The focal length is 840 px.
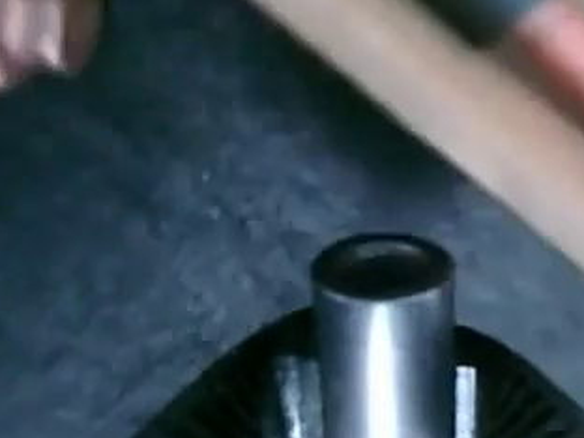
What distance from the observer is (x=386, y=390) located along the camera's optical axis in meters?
0.114

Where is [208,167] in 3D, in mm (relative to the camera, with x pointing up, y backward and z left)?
(9, -150, 14)

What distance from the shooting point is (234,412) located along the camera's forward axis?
11.1 cm

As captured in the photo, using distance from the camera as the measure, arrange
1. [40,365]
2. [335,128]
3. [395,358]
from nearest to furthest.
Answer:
[395,358] → [335,128] → [40,365]

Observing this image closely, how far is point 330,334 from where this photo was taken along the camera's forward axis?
4.50 inches

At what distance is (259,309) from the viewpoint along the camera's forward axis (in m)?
0.162

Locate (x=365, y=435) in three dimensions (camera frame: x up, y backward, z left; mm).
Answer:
(-30, -118, -10)

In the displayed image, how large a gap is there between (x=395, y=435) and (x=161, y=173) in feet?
0.208

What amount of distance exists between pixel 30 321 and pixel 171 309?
0.088ft

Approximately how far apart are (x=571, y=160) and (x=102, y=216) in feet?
0.276

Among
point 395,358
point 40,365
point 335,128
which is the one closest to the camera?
point 395,358

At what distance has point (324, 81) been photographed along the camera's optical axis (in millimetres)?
140

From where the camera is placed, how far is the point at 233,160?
0.149 meters

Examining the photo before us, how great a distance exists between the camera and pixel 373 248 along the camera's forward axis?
0.396ft

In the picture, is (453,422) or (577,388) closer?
(453,422)

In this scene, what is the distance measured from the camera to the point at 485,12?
0.381ft

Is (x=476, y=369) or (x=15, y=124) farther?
(x=15, y=124)

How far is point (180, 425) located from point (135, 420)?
0.074m

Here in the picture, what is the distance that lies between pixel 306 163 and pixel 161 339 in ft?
0.155

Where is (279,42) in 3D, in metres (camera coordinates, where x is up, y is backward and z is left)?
(0.029, -0.138, 0.002)

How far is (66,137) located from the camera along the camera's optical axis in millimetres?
152

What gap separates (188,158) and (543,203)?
69 mm
